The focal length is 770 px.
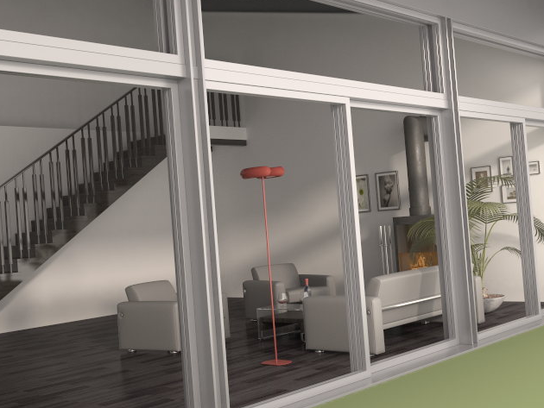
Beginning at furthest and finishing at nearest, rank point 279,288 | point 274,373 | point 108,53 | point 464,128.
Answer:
point 464,128 → point 279,288 → point 274,373 → point 108,53

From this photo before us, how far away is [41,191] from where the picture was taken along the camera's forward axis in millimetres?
10422

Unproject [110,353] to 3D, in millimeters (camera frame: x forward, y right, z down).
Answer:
(8264, -1749, 1623)

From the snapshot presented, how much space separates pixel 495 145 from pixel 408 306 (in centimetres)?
379

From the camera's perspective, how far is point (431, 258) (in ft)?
35.2

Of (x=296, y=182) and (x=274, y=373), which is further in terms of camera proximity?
(x=296, y=182)

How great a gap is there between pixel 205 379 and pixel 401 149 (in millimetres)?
7286

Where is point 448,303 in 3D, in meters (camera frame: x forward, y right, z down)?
(7.19, 1.65, 0.93)

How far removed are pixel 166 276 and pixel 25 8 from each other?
5090mm

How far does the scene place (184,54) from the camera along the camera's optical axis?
4.77 meters

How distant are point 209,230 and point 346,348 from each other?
277cm

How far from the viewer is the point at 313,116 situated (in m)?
12.5

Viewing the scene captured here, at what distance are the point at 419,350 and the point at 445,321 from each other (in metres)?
0.73

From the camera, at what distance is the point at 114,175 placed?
462 inches

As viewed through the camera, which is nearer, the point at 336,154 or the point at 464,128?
the point at 336,154

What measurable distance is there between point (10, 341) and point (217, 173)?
5314mm

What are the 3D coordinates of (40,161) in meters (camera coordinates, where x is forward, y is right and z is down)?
(10.45, -3.19, -0.58)

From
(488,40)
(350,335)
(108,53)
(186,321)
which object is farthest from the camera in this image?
(488,40)

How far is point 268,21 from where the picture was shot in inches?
514

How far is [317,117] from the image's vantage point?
40.7 feet

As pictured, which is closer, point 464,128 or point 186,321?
point 186,321

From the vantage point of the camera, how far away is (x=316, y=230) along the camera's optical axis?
12.5m

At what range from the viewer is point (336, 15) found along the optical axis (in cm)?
1209
